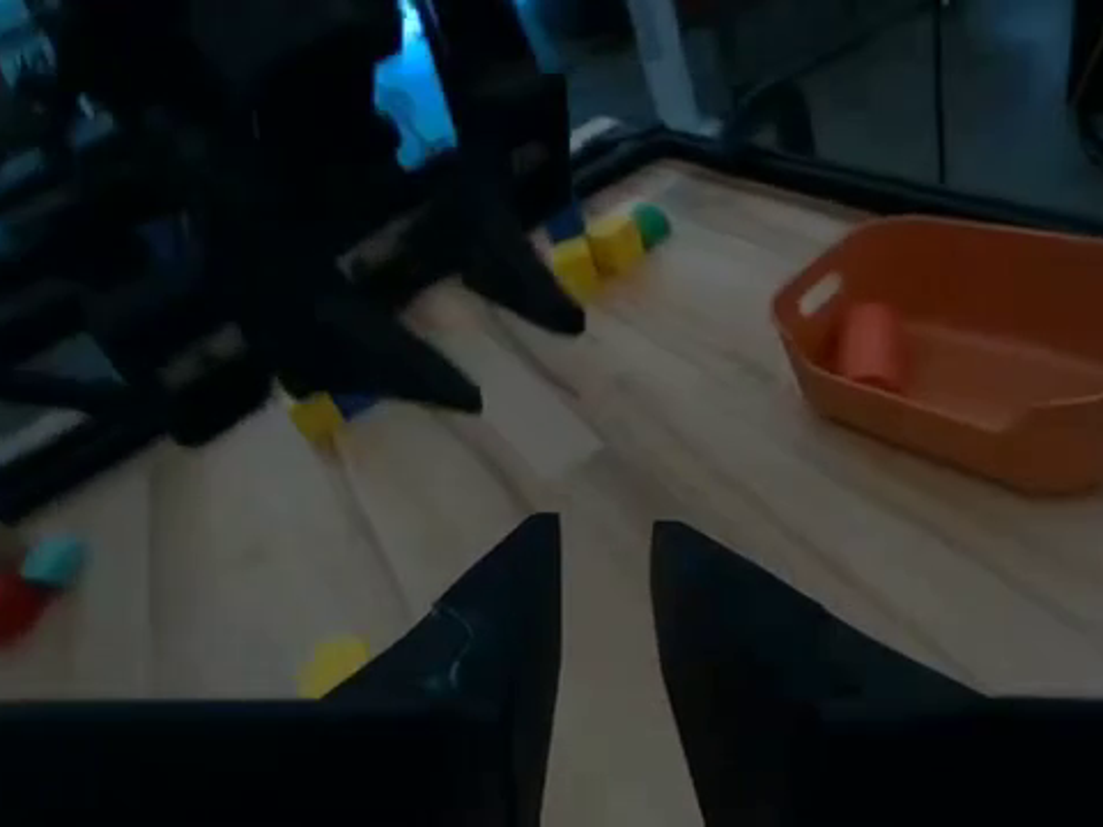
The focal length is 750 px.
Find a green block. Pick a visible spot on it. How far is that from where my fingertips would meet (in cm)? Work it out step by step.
Where the fingertips would meet: at (616, 547), depth: about 10.9 cm
Green block: at (58, 554), depth: about 50.2 cm
Ahead = object depth - fingertip depth = 50.2 - 10.9 = 39.3 cm
Right of the fingertips: about -34.0 cm
Down from the fingertips: about 7.3 cm
Distance = sqrt(ahead^2 + right^2 + down^2) = sqrt(39.3^2 + (-34.0)^2 + 7.3^2) = 52.5 cm
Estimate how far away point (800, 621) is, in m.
0.072
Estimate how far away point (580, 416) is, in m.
0.448
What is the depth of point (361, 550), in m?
0.423
